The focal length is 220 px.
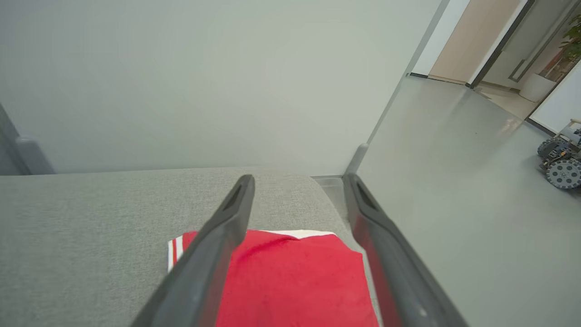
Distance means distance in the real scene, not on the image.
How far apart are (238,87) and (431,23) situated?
1.695 ft

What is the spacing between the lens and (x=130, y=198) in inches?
11.74

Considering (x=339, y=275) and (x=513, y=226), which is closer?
(x=339, y=275)

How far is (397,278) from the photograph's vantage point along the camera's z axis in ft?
0.205

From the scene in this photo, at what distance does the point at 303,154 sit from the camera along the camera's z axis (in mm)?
773

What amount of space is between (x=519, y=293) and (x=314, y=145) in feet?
3.279

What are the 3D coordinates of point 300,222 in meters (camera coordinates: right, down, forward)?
(0.016, 0.089, 0.340)

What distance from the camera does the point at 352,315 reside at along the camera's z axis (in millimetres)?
240

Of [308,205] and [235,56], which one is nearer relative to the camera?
[308,205]

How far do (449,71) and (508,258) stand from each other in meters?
2.920

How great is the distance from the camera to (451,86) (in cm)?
318.4

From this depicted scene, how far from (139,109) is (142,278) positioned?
43.8 cm

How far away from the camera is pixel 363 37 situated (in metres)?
0.541

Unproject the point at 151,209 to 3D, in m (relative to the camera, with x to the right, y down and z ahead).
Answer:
(-0.181, 0.059, 0.294)

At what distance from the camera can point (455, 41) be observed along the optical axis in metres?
2.617

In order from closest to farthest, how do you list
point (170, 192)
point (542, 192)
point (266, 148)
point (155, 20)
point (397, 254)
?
point (397, 254) < point (170, 192) < point (155, 20) < point (266, 148) < point (542, 192)

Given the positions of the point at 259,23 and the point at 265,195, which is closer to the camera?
the point at 265,195

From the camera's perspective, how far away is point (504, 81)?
9.975 ft

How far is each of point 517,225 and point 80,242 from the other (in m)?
1.769

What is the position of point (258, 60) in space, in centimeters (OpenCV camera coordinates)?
(-7.3, -24.1, 52.3)

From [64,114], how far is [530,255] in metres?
1.806

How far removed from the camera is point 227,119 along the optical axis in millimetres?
605

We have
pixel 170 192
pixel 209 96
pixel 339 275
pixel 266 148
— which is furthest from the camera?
pixel 266 148
